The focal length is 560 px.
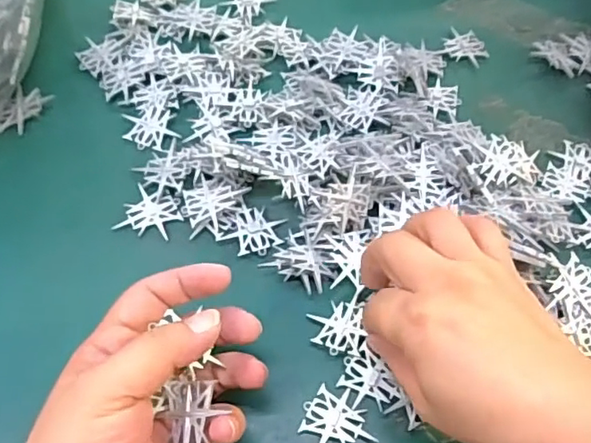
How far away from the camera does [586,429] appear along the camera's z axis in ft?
0.670

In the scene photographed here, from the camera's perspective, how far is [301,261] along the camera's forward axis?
1.042 ft

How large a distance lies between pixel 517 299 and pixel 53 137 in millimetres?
303

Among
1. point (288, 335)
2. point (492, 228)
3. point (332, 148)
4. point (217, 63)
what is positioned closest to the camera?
point (492, 228)

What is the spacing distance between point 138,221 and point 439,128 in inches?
7.90

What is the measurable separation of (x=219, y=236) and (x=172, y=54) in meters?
0.144

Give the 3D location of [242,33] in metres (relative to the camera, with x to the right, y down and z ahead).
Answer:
(-0.037, -0.133, 0.405)

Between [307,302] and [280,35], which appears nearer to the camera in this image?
[307,302]

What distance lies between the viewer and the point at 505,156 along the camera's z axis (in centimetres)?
34.0

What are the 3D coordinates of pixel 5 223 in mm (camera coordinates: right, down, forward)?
(-176, 2, 350)

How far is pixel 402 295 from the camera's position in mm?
248

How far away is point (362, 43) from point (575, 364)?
262mm

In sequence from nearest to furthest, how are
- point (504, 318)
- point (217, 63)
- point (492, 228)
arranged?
point (504, 318)
point (492, 228)
point (217, 63)

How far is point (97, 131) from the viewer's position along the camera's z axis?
14.88 inches

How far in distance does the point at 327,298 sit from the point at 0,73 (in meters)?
0.262

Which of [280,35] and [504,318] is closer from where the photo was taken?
[504,318]

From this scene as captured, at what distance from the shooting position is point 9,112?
1.259 feet

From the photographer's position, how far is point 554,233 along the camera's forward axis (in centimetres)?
31.4

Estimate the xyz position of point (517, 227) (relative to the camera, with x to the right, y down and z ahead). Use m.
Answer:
(0.129, 0.003, 0.314)

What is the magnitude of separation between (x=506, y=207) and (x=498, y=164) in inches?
1.29

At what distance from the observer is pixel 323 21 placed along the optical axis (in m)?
0.426

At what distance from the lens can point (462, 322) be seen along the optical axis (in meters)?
0.221

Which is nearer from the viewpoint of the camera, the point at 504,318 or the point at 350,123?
the point at 504,318
